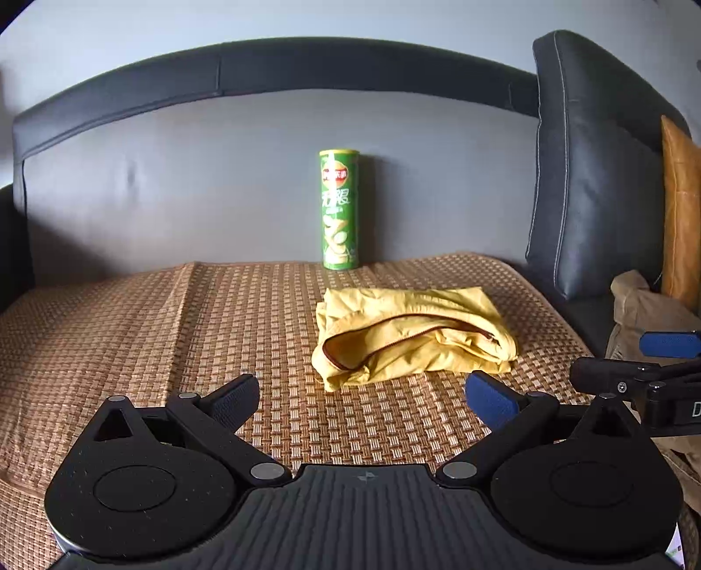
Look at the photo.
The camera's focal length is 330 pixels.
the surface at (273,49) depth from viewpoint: 42 cm
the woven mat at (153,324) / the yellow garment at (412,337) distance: 38 cm
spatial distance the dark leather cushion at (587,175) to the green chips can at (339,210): 46 cm
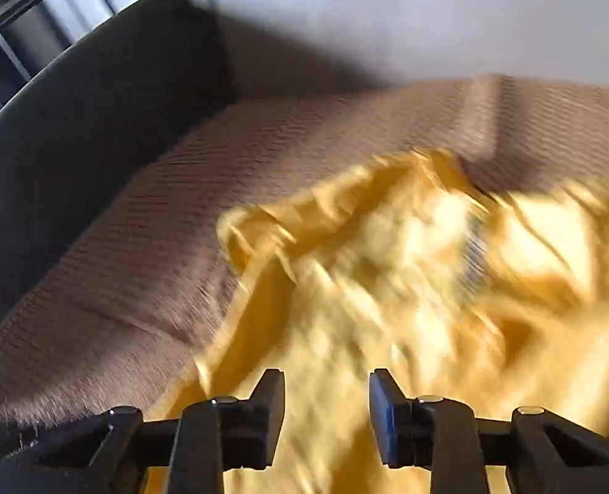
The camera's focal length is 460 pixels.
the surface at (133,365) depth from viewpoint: 42 cm
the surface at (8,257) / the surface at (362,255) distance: 53 cm
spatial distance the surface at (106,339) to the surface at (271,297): 21 cm
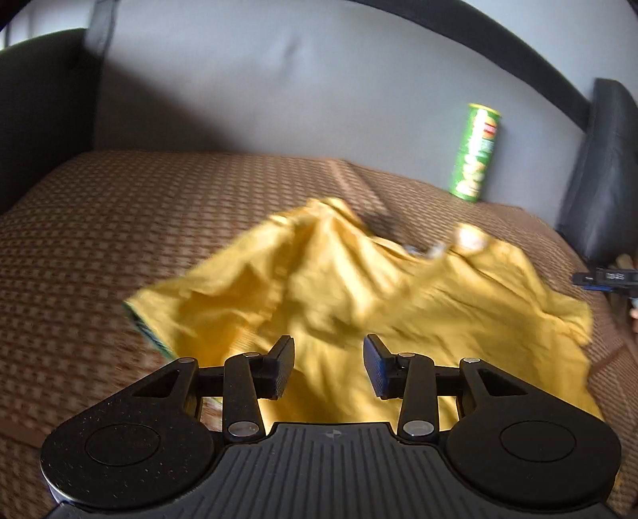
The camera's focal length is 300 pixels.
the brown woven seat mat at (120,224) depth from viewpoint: 22 cm
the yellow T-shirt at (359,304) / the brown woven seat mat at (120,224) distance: 22 cm
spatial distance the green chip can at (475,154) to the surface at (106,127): 75 cm
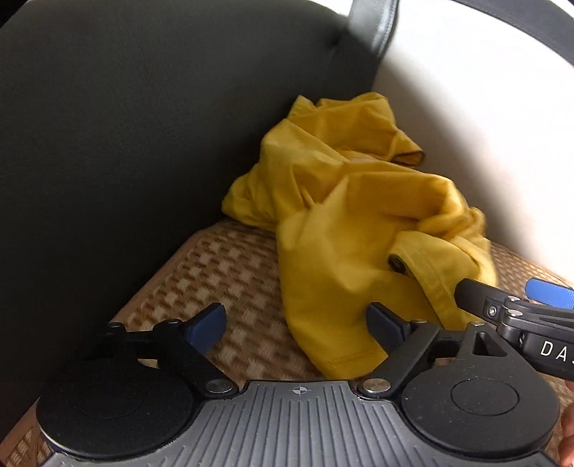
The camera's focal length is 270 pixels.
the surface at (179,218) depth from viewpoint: 21 cm
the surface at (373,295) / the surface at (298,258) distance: 5 cm
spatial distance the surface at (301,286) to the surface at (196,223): 12 cm
